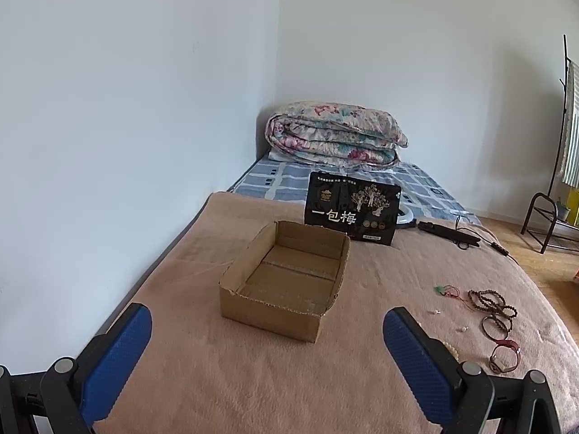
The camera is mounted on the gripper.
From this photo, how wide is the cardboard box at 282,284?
Roughly 19.4 cm.

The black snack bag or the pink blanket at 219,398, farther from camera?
The black snack bag.

